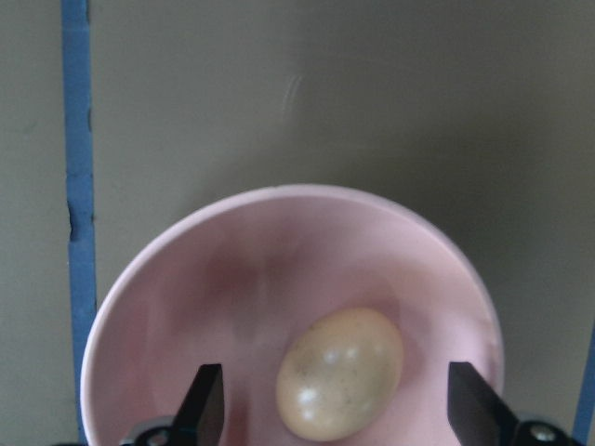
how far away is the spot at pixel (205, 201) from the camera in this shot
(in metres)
around 0.175 metres
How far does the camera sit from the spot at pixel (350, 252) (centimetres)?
around 16.8 centimetres
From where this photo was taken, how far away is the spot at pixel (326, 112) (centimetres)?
around 17.5 centimetres
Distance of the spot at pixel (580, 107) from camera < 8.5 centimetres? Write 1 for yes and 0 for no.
0
